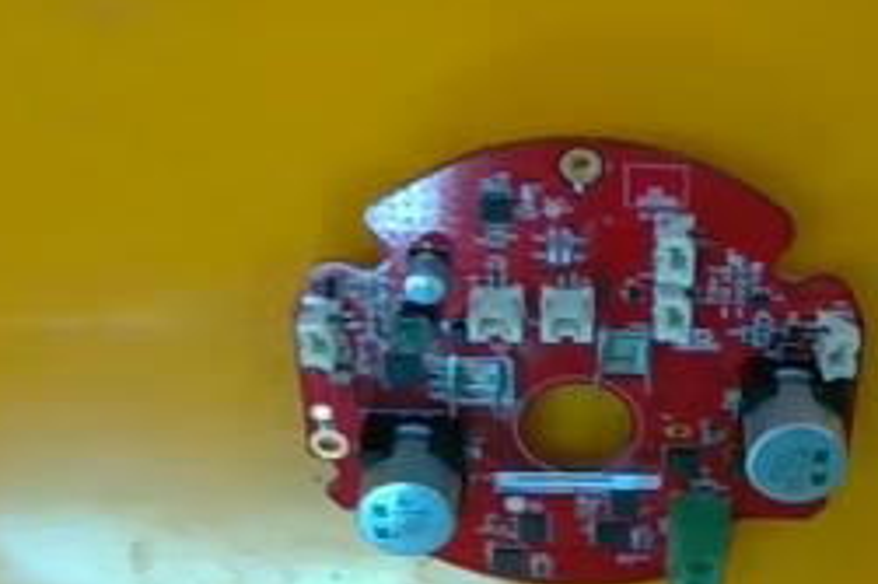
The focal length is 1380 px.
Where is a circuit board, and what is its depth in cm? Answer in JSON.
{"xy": [683, 298], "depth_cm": 21.2}
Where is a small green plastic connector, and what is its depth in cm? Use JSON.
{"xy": [701, 533], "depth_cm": 23.3}
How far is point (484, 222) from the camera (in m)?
0.211
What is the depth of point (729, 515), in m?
0.237
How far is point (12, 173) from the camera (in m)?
0.223
